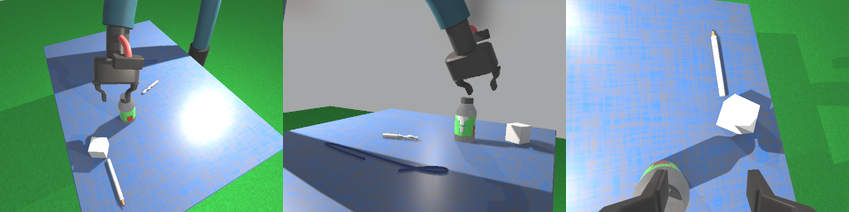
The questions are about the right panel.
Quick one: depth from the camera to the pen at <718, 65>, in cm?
26.2 centimetres.
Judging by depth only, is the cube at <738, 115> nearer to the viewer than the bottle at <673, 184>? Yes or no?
no
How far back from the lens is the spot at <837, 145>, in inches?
I'd say 56.8 inches.
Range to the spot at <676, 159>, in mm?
The spot at <676, 159> sits about 221 millimetres away.
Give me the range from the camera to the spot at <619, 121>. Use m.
The camera is 0.212 metres from the spot at <619, 121>.
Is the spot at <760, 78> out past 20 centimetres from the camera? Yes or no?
yes
